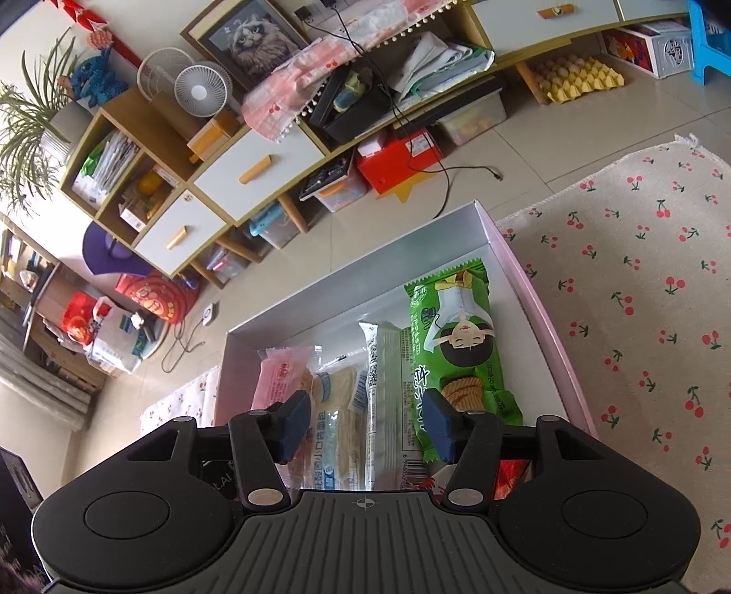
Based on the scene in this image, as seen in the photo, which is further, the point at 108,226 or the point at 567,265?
the point at 108,226

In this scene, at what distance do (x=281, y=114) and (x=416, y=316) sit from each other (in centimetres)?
78.9

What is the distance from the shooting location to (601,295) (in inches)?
7.12

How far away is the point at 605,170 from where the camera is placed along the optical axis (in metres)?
0.22

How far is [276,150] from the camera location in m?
0.83

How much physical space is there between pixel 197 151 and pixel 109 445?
160.1 cm

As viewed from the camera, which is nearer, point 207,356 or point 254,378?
point 254,378

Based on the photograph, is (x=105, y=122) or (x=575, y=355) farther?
(x=105, y=122)

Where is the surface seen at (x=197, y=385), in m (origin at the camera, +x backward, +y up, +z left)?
(-0.384, -0.088, 0.212)

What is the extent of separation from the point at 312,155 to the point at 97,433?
2104 millimetres

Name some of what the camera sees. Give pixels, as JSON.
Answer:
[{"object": "green plant", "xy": [27, 119]}]

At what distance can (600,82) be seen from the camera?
2.155ft

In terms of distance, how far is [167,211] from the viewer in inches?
36.56

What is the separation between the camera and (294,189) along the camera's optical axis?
101.9 centimetres

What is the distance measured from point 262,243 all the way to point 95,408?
187.0 cm

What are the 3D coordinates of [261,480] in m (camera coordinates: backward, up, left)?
(-0.062, -0.034, 0.022)

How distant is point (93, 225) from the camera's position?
0.99m

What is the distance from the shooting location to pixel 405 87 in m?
0.73
